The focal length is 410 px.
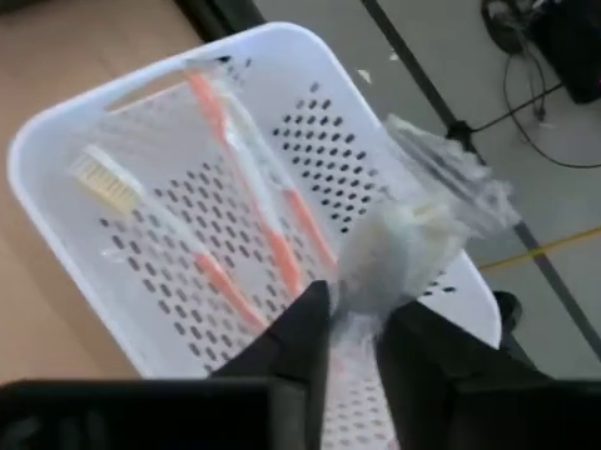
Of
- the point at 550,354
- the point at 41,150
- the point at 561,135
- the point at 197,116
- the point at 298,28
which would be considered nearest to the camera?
the point at 41,150

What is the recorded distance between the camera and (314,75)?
0.643ft

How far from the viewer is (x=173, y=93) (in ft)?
0.578

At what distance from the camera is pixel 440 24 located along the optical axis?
1592mm

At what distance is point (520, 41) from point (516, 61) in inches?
4.45

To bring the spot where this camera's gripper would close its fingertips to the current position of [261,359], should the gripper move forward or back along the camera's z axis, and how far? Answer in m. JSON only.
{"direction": "back", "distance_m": 0.046}

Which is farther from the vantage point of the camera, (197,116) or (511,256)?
(511,256)

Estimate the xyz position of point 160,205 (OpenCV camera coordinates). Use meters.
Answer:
(-0.079, -0.011, 0.230)

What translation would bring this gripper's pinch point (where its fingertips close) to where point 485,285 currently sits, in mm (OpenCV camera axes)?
(79, 11, 90)

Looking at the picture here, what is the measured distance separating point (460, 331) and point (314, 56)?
15.5 cm

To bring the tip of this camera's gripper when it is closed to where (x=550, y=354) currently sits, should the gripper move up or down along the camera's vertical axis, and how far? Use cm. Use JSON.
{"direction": "down", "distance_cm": 46.1}

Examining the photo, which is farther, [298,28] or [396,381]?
[298,28]

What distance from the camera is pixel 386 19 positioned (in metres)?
1.486

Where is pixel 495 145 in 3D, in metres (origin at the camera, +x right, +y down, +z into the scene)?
(0.761, -0.310, 1.554)

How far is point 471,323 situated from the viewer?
206 millimetres

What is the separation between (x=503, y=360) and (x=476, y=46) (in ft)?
6.216

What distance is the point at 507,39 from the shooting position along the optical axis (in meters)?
1.735

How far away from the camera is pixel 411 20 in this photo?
60.38 inches

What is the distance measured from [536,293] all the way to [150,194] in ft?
5.352

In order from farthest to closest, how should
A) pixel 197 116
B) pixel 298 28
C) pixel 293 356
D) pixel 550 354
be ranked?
pixel 550 354, pixel 197 116, pixel 298 28, pixel 293 356

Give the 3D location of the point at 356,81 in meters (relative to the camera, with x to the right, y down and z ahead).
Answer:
(0.188, -0.481, 1.354)

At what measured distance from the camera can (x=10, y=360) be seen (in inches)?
7.49

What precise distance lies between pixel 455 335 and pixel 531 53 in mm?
2161

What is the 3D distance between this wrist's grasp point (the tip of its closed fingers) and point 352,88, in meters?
0.117

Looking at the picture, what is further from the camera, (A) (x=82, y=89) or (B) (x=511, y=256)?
(B) (x=511, y=256)

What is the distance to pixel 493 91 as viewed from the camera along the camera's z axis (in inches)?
63.95

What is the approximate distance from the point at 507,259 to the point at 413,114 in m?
0.628
